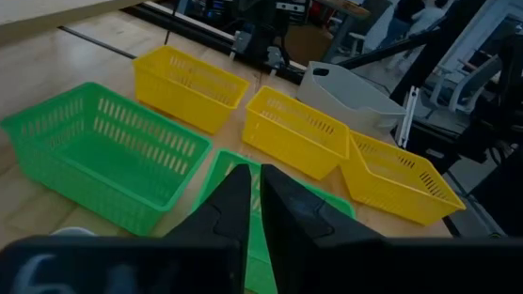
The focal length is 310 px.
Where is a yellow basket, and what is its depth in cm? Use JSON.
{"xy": [197, 95], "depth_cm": 39.4}
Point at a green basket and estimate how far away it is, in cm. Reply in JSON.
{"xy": [101, 148], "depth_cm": 32.8}
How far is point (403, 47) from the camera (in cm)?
68.2
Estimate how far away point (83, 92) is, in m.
0.312
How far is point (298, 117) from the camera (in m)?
0.501
